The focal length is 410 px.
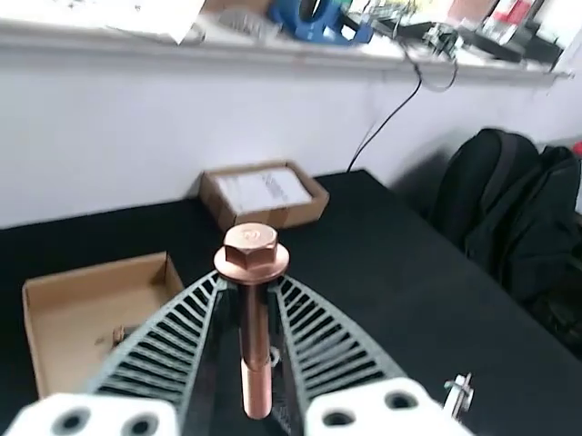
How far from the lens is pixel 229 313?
0.396 feet

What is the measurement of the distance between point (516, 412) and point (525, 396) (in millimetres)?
48

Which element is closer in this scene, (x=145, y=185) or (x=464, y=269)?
(x=145, y=185)

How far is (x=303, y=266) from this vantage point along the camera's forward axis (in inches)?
26.64

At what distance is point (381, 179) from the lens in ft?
3.480

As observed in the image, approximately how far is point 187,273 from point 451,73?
2.453 ft

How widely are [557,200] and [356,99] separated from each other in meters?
0.683

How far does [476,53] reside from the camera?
108.3 cm

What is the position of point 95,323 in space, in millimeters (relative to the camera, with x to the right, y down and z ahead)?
(-210, 126, 467)

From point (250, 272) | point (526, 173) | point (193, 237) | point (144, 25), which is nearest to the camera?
point (250, 272)

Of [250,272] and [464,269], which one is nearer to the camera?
[250,272]

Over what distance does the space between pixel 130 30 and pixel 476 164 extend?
2.826 ft

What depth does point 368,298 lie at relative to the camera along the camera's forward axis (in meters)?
0.676

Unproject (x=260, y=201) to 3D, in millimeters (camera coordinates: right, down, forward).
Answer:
(-38, -19, 700)

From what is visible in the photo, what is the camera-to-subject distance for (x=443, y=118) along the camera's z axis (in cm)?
104.4

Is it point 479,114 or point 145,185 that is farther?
point 479,114

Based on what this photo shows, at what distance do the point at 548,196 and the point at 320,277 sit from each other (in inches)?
30.57

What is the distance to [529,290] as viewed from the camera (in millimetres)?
1145

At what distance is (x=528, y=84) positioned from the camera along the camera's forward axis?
46.21 inches

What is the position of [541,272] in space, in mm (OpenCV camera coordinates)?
(721, 167, 1156)

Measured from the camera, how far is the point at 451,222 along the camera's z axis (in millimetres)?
1041

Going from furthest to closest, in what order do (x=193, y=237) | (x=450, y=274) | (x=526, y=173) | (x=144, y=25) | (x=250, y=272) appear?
1. (x=526, y=173)
2. (x=450, y=274)
3. (x=193, y=237)
4. (x=144, y=25)
5. (x=250, y=272)

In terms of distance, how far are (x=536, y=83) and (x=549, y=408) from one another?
0.932 m
